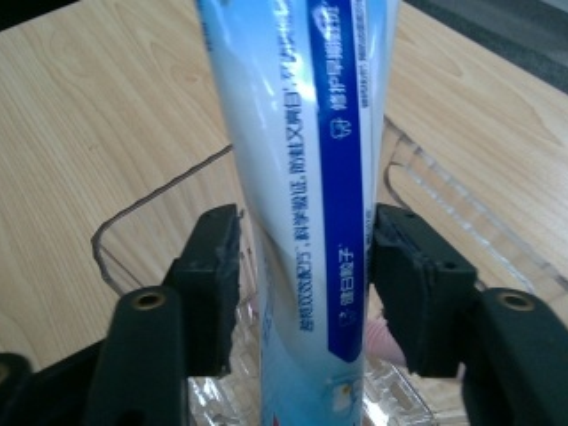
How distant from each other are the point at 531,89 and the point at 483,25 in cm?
128.2

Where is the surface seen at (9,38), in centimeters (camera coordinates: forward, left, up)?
(32.9, 24.1, 15.4)

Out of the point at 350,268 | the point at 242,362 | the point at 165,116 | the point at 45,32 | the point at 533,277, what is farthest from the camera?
the point at 45,32

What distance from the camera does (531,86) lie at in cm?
28.8

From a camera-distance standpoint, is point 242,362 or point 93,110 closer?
point 242,362

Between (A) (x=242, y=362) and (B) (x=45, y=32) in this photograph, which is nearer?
(A) (x=242, y=362)

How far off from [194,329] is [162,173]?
0.631 feet

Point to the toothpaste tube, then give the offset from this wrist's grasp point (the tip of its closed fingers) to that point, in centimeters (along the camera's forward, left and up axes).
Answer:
[306,178], offset (-3.8, 0.1, 1.3)

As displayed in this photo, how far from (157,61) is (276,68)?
277 mm

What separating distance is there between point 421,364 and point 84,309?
18.5cm

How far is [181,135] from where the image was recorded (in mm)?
265

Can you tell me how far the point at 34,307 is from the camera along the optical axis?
7.97 inches

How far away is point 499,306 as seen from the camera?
0.07 metres

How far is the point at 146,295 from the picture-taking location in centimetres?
6.8

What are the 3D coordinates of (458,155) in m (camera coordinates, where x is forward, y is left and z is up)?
(0.254, -0.114, 0.038)

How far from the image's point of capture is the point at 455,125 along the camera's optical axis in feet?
0.88

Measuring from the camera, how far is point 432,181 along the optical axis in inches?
9.58

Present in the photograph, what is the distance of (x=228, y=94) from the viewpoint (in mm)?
73
